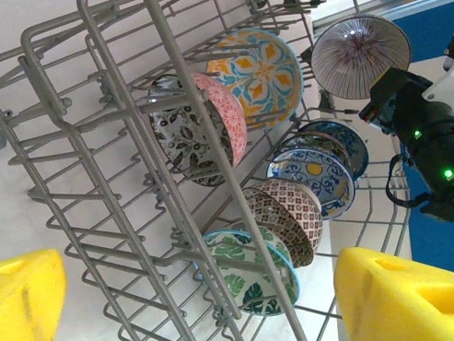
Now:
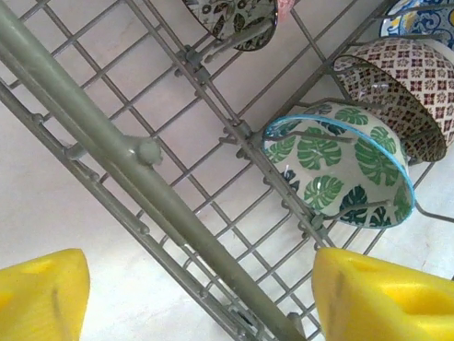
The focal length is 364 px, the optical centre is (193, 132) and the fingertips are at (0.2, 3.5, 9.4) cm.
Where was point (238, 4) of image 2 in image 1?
[194, 146]
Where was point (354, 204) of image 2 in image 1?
[253, 297]
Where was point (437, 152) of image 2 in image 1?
[306, 259]
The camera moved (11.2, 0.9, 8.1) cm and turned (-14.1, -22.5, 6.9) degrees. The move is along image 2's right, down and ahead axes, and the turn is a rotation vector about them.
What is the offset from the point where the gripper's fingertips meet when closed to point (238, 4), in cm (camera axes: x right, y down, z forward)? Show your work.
In image 1: (194, 146)
Lens distortion: small
Without the rotation = (194, 146) rotated by (14.1, 22.5, -6.9) degrees = (343, 42)
Disparity in x = 343 − 238 = 105 px
Pixels from centre = 343 − 193 = 150 px
Depth = (focal length × move right − pixels from centre × move ahead) ÷ disparity = (364 × 11.2 − 150 × 8.1) ÷ 105 = (4076.8 − 1215) ÷ 105 = 2861.8 ÷ 105 = 27.3 cm
Right of the camera = (x − centre x) × depth ÷ focal length = (238 − 193) × 27.3 ÷ 364 = 3.4 cm
Down from the camera = (y − centre y) × depth ÷ focal length = (4 − 132) × 27.3 ÷ 364 = -9.6 cm
From the fingertips = (right, down, depth) − fingertips = (3.4, -9.6, 27.3) − (0.2, 3.5, 9.4) = (3.2, -13.1, 17.9) cm
Between the fingers? no
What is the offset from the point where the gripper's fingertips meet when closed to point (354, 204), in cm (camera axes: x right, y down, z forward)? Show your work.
In image 1: (253, 297)
Lens distortion: small
Without the rotation = (253, 297) rotated by (14.1, 22.5, -6.9) degrees = (424, 197)
Disparity in x = 424 − 354 = 70 px
Pixels from centre = 424 − 193 = 231 px
Depth = (focal length × move right − pixels from centre × move ahead) ÷ disparity = (364 × 11.2 − 231 × 8.1) ÷ 70 = (4076.8 − 1871.1) ÷ 70 = 2205.7 ÷ 70 = 31.5 cm
Right of the camera = (x − centre x) × depth ÷ focal length = (354 − 193) × 31.5 ÷ 364 = 13.9 cm
Down from the camera = (y − centre y) × depth ÷ focal length = (204 − 132) × 31.5 ÷ 364 = 6.2 cm
From the fingertips = (right, down, depth) − fingertips = (13.9, 6.2, 31.5) − (0.2, 3.5, 9.4) = (13.7, 2.7, 22.1) cm
Between the fingers? no
